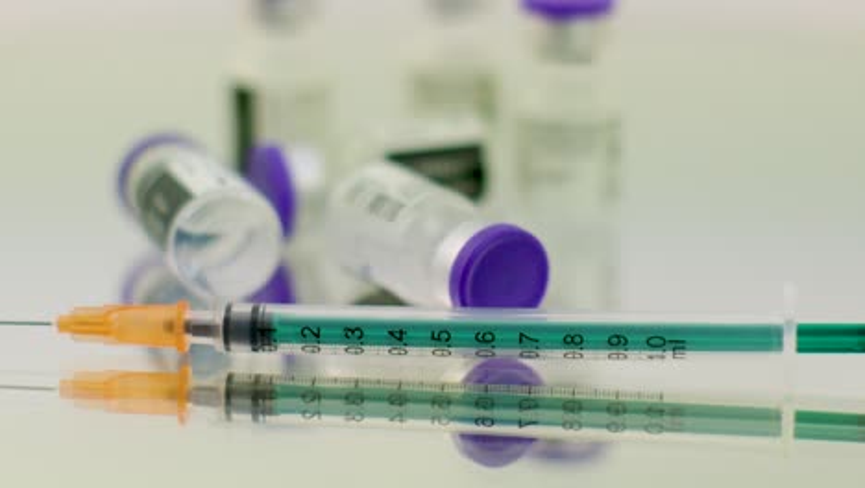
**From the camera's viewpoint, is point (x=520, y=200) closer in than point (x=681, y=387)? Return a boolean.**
false

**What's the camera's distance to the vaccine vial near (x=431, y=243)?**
33.0 centimeters

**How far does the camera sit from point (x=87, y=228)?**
37.9 centimeters

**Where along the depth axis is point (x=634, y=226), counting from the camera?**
38.1 centimeters

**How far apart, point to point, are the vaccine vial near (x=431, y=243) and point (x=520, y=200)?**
5.0 centimeters

